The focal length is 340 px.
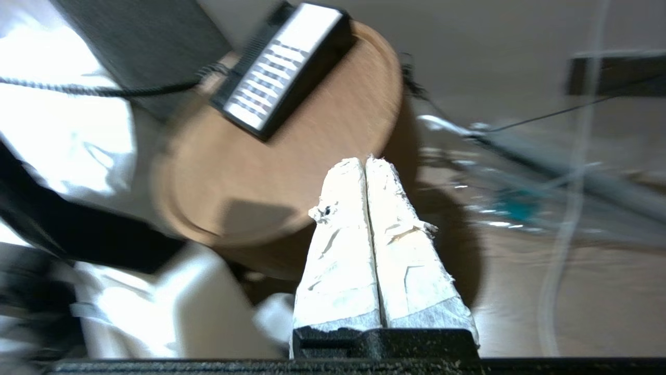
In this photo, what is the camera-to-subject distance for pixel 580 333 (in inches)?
27.96

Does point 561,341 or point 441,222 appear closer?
point 561,341

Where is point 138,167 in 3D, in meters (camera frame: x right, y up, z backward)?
(-0.426, 0.052, -0.731)

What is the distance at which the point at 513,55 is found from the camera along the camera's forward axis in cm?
57.5

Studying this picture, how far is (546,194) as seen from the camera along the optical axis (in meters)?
0.74

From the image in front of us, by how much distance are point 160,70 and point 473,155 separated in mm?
757

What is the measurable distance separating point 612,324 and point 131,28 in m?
1.15

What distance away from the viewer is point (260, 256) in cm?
41.2

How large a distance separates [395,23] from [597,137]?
47.3 centimetres

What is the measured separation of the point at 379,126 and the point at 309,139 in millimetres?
98

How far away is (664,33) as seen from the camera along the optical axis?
0.46m

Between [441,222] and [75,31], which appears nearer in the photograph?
[75,31]

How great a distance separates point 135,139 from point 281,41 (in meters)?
0.43

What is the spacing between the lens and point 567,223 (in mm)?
751

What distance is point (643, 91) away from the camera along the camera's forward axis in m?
0.54

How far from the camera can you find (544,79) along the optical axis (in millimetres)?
597

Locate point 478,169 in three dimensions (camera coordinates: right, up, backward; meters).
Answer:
(0.368, 0.056, -0.837)

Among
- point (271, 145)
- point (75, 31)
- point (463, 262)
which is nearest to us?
point (271, 145)

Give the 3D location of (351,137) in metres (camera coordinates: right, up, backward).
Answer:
(0.023, 0.066, -0.413)

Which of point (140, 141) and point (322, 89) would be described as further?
point (140, 141)

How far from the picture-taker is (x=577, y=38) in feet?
1.66

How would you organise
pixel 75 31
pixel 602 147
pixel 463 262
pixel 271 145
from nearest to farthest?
pixel 271 145
pixel 75 31
pixel 602 147
pixel 463 262

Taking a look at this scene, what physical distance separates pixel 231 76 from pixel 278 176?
19.0 cm
